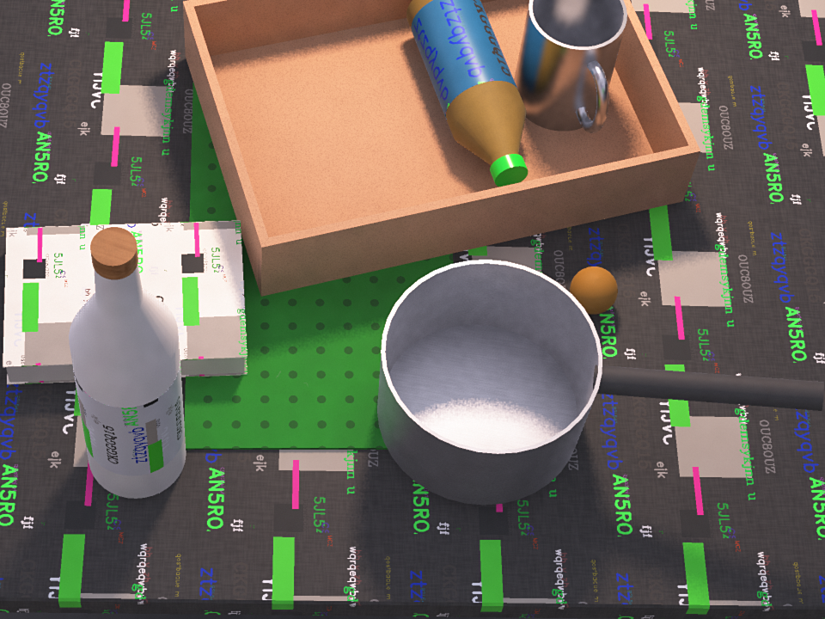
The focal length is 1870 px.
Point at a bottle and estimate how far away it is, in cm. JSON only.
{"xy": [472, 82], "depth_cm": 159.2}
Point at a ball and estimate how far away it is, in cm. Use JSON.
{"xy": [594, 289], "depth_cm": 153.4}
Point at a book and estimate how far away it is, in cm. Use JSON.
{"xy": [168, 270], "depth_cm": 151.8}
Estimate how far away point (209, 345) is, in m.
1.486
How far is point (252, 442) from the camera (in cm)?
147.7
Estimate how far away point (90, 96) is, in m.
1.642
